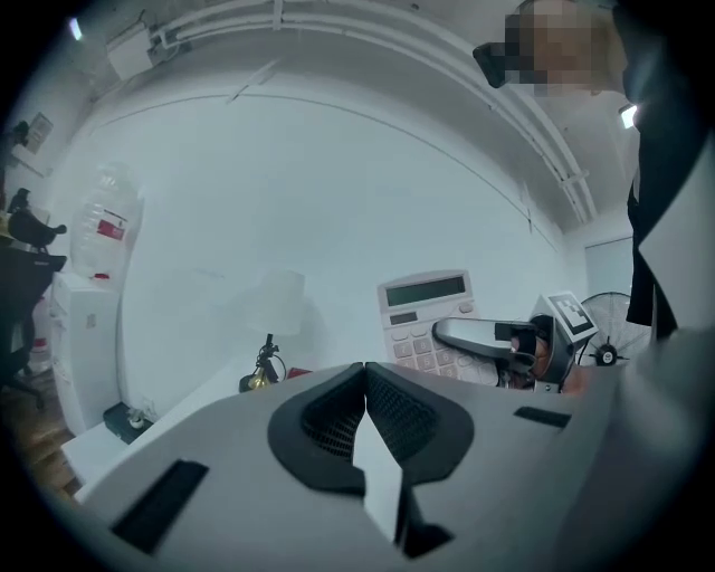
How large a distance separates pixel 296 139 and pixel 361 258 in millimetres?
695

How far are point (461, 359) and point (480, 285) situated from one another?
35.39 inches

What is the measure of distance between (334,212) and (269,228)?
0.881 ft

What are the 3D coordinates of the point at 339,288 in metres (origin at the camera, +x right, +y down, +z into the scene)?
(-0.078, 0.020, 0.644)

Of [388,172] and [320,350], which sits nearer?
[320,350]

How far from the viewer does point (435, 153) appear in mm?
876

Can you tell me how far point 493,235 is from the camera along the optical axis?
91.8 centimetres

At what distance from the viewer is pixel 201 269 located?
0.512 m

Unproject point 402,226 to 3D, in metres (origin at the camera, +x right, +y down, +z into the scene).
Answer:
(0.200, -0.266, 0.745)

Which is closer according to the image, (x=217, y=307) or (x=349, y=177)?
(x=217, y=307)

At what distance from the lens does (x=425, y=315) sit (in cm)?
17.9

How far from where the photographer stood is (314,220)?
25.40 inches

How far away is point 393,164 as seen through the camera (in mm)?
777

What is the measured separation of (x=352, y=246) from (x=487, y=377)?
2.009 feet

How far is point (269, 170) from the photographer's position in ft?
2.017

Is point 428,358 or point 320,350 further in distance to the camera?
point 320,350

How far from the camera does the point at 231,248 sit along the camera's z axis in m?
0.552

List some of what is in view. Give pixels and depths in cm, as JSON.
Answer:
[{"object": "calculator", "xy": [427, 315], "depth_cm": 17.9}]
